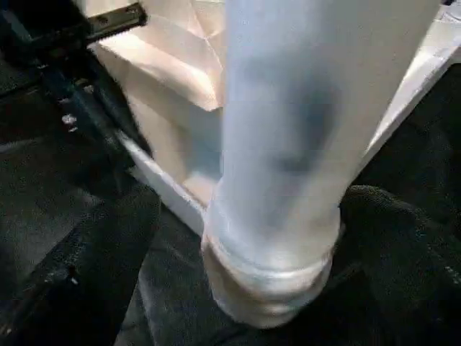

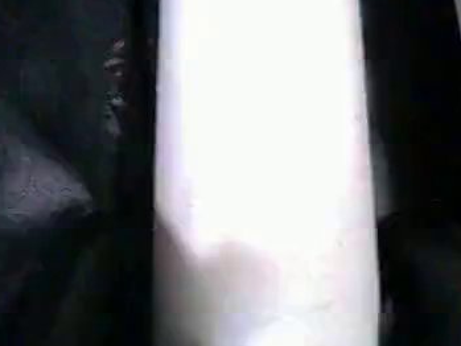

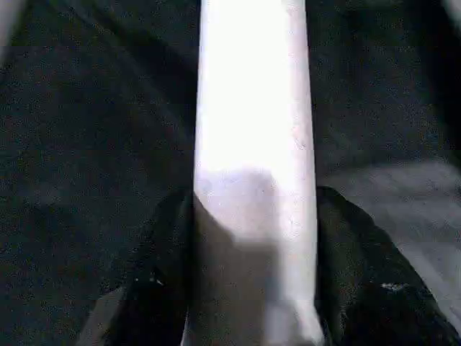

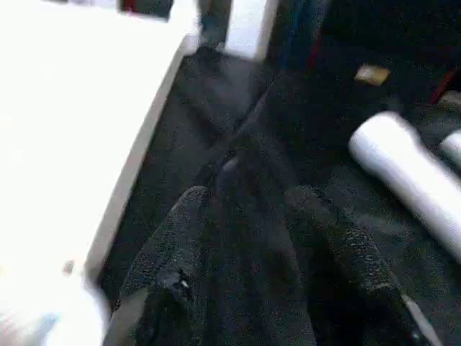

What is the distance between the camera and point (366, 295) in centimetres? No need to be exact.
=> 7 cm
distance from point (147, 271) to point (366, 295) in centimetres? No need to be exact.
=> 5 cm
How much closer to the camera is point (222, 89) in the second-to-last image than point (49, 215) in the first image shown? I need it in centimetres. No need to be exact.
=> 10 cm
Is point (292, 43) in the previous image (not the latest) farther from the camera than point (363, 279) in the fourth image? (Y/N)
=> Y
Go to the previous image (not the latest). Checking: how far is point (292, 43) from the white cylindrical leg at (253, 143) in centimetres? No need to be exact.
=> 4 cm
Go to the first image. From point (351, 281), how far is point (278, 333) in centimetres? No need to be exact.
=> 5 cm
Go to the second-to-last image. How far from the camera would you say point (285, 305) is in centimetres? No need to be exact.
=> 8 cm
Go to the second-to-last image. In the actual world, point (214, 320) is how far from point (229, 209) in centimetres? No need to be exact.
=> 3 cm
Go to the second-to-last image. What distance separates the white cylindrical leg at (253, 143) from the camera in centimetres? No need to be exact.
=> 9 cm
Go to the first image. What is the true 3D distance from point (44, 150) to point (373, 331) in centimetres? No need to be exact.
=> 27 cm
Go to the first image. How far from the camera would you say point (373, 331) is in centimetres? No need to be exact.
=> 15 cm
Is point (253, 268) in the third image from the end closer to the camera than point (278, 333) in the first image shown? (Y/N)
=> Y
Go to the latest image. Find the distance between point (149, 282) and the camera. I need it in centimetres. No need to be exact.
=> 6 cm
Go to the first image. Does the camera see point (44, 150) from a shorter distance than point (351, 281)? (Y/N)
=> N
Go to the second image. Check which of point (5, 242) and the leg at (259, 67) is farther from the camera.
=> Point (5, 242)
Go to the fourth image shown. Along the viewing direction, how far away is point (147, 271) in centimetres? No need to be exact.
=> 7 cm
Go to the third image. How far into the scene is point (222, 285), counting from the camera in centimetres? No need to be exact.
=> 8 cm
